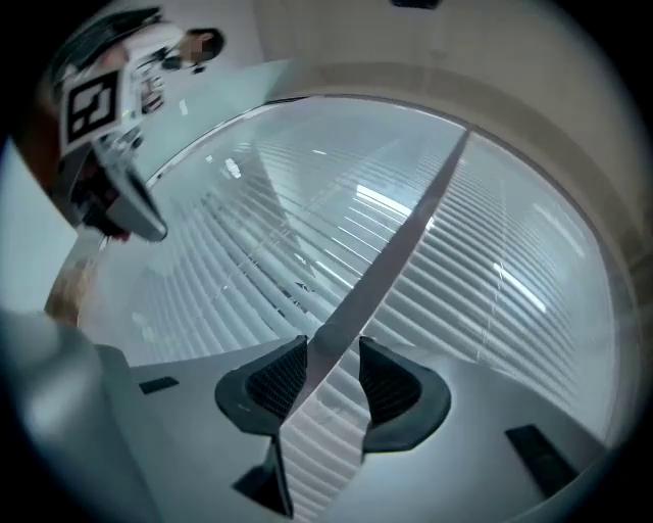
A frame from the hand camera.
Point (243, 334) further away than the mullion? True or false? -> false
